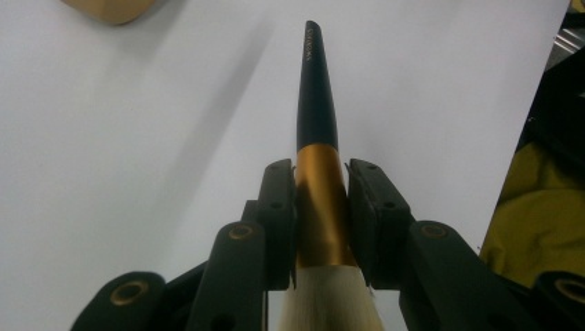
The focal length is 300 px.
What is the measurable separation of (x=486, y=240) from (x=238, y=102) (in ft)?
0.95

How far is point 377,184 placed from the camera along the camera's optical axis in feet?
0.27

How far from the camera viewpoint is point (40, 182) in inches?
7.04

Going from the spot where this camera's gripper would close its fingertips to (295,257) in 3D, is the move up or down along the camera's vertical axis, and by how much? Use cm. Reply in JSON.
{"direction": "down", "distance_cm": 2.0}

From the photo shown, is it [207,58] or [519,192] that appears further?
[519,192]

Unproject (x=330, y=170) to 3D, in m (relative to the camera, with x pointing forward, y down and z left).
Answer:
(0.094, 0.002, -0.012)

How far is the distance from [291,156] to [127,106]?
112 millimetres

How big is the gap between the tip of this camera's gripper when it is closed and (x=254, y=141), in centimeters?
10.2

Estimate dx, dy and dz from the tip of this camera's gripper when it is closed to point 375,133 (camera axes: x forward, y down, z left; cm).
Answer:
(11.0, -3.0, -5.2)

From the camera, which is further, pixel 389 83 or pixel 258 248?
pixel 389 83

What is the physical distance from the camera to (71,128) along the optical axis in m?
0.18

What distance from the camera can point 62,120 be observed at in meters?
0.18

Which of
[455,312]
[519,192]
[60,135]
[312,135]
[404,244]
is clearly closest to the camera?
[455,312]

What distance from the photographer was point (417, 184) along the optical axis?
8.82 inches

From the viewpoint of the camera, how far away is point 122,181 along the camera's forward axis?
187 millimetres

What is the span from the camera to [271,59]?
21.3cm

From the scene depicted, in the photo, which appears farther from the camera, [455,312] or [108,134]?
[108,134]

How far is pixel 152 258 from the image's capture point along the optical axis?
18.5cm

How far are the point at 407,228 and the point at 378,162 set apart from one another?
15.2 cm

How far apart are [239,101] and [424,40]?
0.16 metres

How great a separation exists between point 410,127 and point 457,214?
0.249 ft

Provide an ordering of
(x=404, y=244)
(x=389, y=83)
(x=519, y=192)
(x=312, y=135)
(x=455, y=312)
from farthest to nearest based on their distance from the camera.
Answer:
(x=519, y=192), (x=389, y=83), (x=312, y=135), (x=404, y=244), (x=455, y=312)

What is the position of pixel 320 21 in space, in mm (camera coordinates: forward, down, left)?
(224, -108, -22)

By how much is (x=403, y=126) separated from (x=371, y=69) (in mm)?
49

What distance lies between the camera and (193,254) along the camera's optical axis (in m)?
0.19

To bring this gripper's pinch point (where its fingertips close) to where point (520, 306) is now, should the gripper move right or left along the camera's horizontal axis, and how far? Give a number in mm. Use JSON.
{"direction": "right", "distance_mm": 27}

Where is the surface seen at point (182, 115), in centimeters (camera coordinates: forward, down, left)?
(19.8, -3.3, 7.2)
